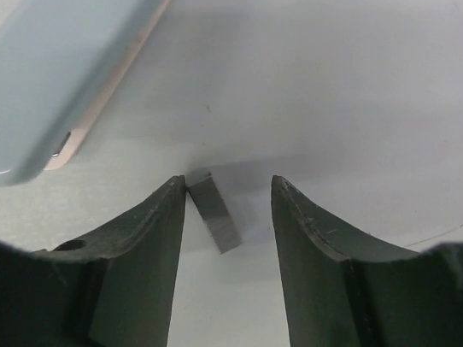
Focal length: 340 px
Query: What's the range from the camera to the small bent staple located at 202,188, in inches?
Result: 6.0 inches
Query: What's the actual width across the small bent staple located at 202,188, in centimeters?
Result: 1.2 centimeters
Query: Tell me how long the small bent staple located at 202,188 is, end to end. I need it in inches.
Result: 1.6 inches
